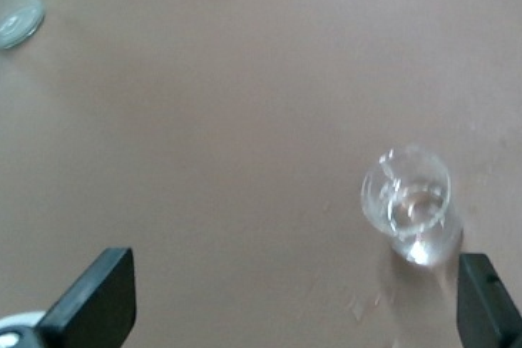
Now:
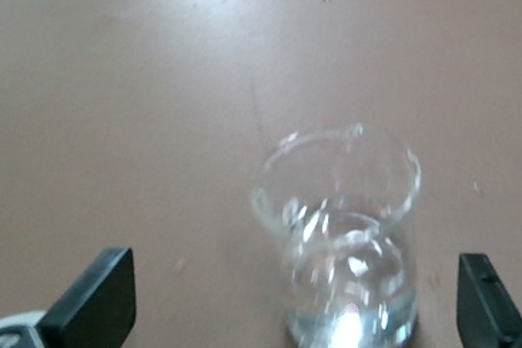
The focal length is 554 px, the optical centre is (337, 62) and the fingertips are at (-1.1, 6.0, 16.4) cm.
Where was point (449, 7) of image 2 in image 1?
out of view
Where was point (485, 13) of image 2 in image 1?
out of view
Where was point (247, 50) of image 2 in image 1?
[332, 22]
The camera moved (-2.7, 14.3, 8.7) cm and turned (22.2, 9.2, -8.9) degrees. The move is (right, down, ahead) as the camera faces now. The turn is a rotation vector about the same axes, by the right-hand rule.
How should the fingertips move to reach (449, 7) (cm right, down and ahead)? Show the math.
In image 1: out of view, so can't triangulate
Depth by eye ≈ 38.3 cm
Right of the camera = (x - centre x) * depth / focal length = (449 - 337) * 38.3 / 554 = 7.7 cm
Down from the camera = (y - centre y) * depth / focal length = (7 - 62) * 38.3 / 554 = -3.8 cm
From the fingertips = (right, down, depth) - fingertips = (7.7, -3.8, 38.3) - (-1.1, 6.0, 16.4) = (8.8, -9.8, 21.9) cm
Between the fingers? no
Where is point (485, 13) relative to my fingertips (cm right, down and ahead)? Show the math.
In image 1: out of view, so can't triangulate
Depth by eye ≈ 37.1 cm
Right of the camera = (x - centre x) * depth / focal length = (485 - 337) * 37.1 / 554 = 9.9 cm
Down from the camera = (y - centre y) * depth / focal length = (13 - 62) * 37.1 / 554 = -3.3 cm
From the fingertips = (right, down, depth) - fingertips = (9.9, -3.3, 37.1) - (-1.1, 6.0, 16.4) = (11.0, -9.3, 20.7) cm
Between the fingers? no
